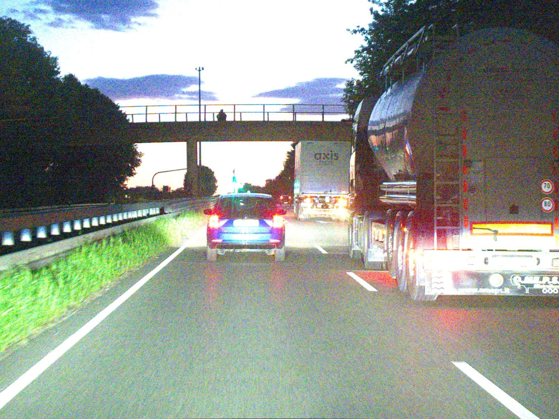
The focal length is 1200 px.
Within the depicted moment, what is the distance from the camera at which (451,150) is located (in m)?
16.1

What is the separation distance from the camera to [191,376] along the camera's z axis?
9.55 m

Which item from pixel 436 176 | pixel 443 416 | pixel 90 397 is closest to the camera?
pixel 443 416

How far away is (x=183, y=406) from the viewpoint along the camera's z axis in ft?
27.0

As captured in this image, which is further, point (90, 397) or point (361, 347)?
point (361, 347)

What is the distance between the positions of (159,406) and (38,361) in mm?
2297

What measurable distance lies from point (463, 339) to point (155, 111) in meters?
62.5

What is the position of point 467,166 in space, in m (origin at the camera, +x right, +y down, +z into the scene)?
(2.49, -0.56, 15.83)

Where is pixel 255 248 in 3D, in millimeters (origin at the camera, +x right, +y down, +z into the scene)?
(-494, 779, 24206)

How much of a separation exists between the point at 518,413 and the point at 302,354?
3.13 metres

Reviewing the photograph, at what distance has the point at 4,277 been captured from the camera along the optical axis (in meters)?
13.0

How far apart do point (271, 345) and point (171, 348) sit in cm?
96

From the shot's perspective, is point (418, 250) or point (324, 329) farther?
point (418, 250)

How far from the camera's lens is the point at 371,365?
33.6 feet

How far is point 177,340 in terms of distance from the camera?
38.9ft

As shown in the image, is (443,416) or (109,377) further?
(109,377)

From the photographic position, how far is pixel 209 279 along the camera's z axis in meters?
19.5

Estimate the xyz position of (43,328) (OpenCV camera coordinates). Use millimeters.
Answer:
(-2460, 1226, 12443)

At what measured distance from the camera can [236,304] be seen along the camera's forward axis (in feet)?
50.9

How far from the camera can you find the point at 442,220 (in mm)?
15517

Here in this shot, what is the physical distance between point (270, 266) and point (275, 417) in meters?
15.4

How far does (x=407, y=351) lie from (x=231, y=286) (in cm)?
766

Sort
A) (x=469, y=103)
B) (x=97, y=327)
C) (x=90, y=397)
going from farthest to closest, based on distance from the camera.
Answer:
(x=469, y=103) → (x=97, y=327) → (x=90, y=397)
